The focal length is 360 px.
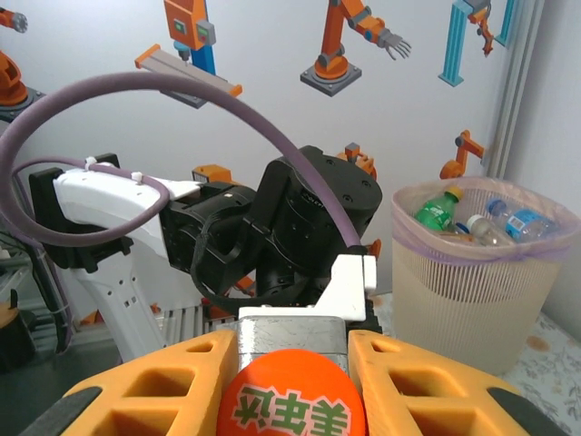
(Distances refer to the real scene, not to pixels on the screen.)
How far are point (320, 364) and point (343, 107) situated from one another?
2.338ft

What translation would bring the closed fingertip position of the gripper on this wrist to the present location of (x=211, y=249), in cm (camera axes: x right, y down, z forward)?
(-5.6, -1.2, 15.6)

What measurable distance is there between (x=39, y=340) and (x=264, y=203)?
81.9 centimetres

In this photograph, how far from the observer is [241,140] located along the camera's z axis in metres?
0.715

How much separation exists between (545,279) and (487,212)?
0.200m

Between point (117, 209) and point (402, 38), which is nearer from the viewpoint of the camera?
point (117, 209)

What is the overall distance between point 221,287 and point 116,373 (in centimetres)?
18.8

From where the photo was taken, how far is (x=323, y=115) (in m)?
0.732

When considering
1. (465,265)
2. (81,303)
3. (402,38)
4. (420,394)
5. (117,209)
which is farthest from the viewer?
(81,303)

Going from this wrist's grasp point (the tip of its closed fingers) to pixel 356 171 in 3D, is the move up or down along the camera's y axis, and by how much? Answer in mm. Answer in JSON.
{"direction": "up", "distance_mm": 64}

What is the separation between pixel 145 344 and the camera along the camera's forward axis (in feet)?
1.546

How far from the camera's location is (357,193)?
214 mm

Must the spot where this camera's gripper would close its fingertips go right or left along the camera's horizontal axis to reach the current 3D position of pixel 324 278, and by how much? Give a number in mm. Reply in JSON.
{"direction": "right", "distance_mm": 21}

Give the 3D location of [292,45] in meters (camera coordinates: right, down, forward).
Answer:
(0.002, -0.318, 0.661)

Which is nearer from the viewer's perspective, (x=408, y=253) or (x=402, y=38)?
(x=408, y=253)

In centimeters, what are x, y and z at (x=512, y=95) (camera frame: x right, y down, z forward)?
(47.5, -26.1, 76.2)

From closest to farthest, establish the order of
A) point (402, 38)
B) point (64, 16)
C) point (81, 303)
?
point (64, 16), point (402, 38), point (81, 303)

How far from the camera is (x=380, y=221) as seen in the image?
87.7cm

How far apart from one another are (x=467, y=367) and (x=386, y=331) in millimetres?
747

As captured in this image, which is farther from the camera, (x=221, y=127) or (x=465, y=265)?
(x=221, y=127)

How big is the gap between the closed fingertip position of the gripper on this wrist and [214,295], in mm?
174

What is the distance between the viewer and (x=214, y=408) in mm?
61

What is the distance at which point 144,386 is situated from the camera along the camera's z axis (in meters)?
0.068

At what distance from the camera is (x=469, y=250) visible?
492 millimetres

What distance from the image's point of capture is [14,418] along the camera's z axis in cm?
62.0

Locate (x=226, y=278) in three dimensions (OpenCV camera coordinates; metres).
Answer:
(-0.046, 0.043, 0.253)

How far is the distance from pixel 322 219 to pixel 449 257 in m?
0.381
